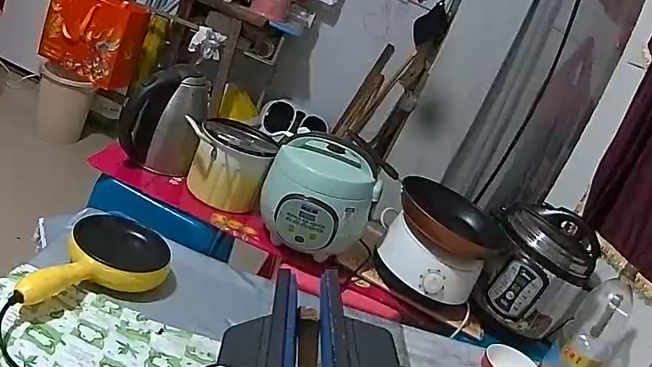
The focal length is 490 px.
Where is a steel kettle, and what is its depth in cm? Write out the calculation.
Location: (156, 138)
Opposite edges: (147, 169), (178, 65)
Apparent size = √((178 - 147)² + (169 - 65)²) = 109 px
Physical size ≈ 22.9 cm
Depth = focal length · physical size / apparent size = 490 · 22.9 / 109 = 102.9 cm
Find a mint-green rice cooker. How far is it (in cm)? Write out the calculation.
Location: (319, 191)
Opposite edges: (292, 248), (343, 144)
Apparent size = √((343 - 292)² + (248 - 144)²) = 116 px
Physical size ≈ 22.3 cm
Depth = focal length · physical size / apparent size = 490 · 22.3 / 116 = 94.2 cm
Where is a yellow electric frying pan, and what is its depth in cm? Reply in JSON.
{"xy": [116, 253], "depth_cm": 63.7}
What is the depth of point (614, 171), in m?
1.006
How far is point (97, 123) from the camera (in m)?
2.085
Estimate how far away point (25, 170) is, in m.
1.545
